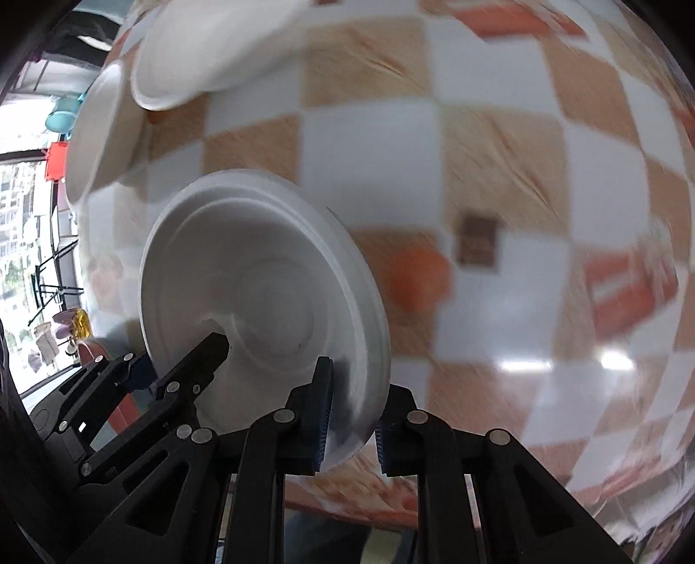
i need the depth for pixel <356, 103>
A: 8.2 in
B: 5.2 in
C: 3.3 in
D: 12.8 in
B: 5.2 in
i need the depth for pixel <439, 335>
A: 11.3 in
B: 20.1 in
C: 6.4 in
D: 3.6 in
C: 6.4 in
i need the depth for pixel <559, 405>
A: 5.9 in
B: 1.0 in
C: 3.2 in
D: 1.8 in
A: 5.9 in
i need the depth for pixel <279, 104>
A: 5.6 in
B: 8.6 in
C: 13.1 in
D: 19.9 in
A: 5.6 in
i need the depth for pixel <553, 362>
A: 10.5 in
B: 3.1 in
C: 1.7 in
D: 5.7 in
D: 5.7 in
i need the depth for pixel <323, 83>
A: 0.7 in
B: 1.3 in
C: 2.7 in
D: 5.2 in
D: 5.2 in
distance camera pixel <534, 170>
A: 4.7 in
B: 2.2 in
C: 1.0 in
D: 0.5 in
A: 4.7 in
